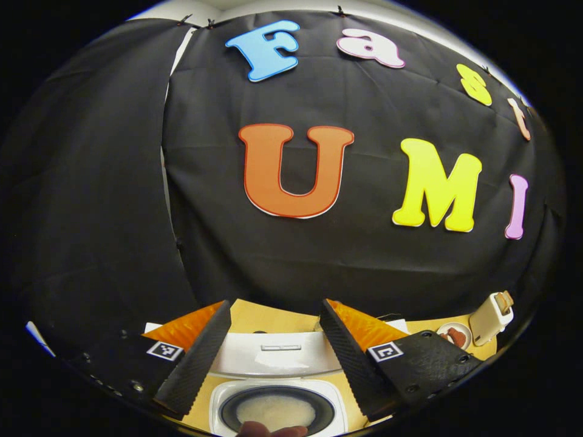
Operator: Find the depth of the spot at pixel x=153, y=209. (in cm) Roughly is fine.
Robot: Maybe 48 cm.
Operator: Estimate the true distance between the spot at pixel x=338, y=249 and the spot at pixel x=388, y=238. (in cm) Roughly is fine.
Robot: I get 15 cm.
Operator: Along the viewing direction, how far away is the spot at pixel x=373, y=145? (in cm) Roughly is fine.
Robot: Close to 45 cm.
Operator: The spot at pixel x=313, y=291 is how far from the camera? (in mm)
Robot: Close to 570 mm.
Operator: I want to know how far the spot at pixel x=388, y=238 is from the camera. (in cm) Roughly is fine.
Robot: I'd say 51 cm.
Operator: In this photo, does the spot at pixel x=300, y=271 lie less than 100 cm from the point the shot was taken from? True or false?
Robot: true
